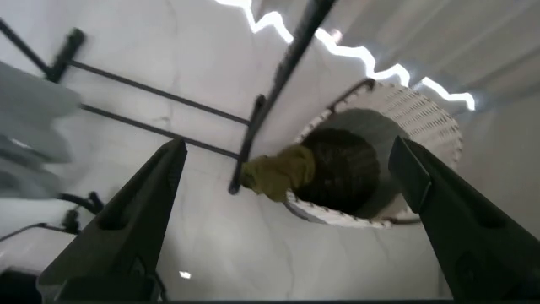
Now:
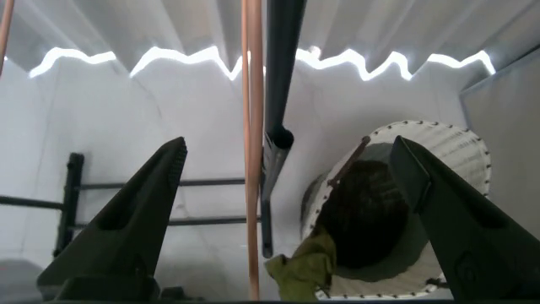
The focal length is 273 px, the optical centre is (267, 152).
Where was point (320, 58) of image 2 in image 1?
[337, 43]
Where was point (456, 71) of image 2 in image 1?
[445, 102]
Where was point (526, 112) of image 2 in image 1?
[490, 146]
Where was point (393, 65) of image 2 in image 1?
[395, 76]
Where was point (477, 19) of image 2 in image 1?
[476, 55]
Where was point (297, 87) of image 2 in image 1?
[309, 60]
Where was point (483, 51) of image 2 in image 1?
[469, 94]
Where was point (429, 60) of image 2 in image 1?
[425, 83]
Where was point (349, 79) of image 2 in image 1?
[356, 72]
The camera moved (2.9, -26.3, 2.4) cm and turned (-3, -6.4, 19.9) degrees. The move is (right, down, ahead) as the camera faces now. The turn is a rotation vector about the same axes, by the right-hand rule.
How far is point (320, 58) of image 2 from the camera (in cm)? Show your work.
Same point in image 1: (337, 43)
Lens distortion: small
Without the rotation = (337, 43) rotated by (3, 6.4, -19.9) degrees = (325, -1)
Disparity in y = -1 - 58 = -59 px
Pixels from centre = -1 - 152 = -153 px
Depth = (focal length * move down - pixels from centre * move ahead) / disparity = (273 * (-26.3) - (-153) * 2.4) / (-59) = (-7179.9 - (-367.2)) / (-59) = -6812.7 / (-59) = 115.5 cm
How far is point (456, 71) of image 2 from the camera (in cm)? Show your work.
Same point in image 1: (445, 102)
Lens distortion: small
Without the rotation = (445, 102) rotated by (3, 6.4, -19.9) degrees = (461, 13)
Disparity in y = 13 - 71 = -58 px
Pixels from centre = 13 - 152 = -139 px
Depth = (focal length * move down - pixels from centre * move ahead) / disparity = (273 * (-26.3) - (-139) * 2.4) / (-58) = (-7179.9 - (-333.6)) / (-58) = -6846.3 / (-58) = 118.0 cm
